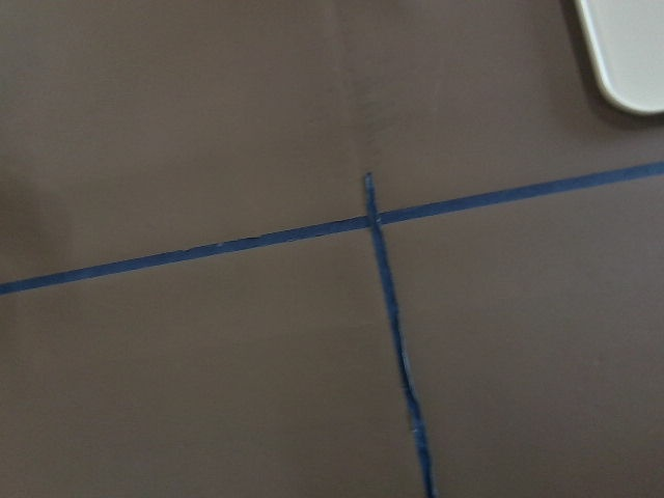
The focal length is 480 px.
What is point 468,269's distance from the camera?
1.223 ft

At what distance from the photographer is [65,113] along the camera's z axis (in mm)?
444

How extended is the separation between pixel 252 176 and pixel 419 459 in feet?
0.862

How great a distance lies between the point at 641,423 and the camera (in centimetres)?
34.6

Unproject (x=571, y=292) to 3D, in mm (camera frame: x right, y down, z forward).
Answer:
(178, 30, 359)

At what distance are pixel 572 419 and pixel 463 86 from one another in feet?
0.872

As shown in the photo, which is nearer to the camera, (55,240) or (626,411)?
(626,411)

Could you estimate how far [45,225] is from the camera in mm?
440

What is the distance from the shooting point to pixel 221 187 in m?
0.413

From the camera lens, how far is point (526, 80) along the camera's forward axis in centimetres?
37.5

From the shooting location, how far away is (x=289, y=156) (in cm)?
40.4

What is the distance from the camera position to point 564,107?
369mm

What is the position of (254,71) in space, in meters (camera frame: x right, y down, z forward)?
(-0.067, -0.155, 0.415)

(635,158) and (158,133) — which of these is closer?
(635,158)

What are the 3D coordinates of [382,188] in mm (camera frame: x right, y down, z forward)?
(40, -51, 389)

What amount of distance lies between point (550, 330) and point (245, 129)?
11.52 inches

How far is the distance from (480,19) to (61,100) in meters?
0.377

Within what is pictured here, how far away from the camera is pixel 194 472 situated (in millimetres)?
400

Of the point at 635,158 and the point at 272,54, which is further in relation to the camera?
the point at 272,54

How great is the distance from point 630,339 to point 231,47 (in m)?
0.395
